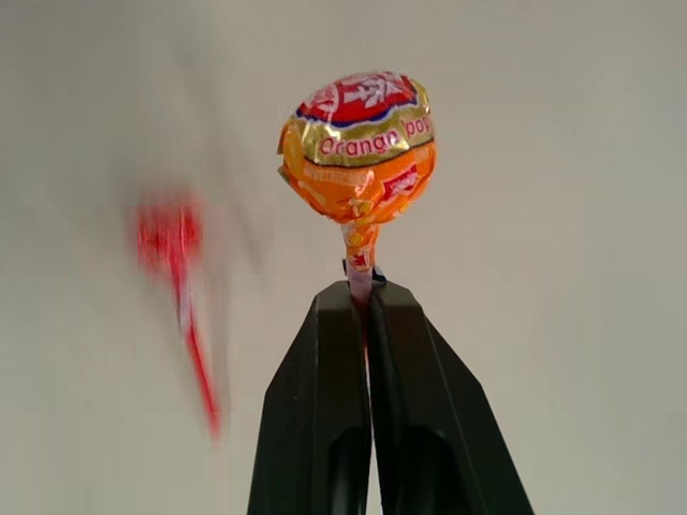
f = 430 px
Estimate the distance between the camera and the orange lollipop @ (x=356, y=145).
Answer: About 0.082 metres.
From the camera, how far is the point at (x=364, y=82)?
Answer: About 0.087 metres.
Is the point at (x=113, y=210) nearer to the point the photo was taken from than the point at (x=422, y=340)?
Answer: No.
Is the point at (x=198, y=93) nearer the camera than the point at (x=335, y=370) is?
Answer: No.
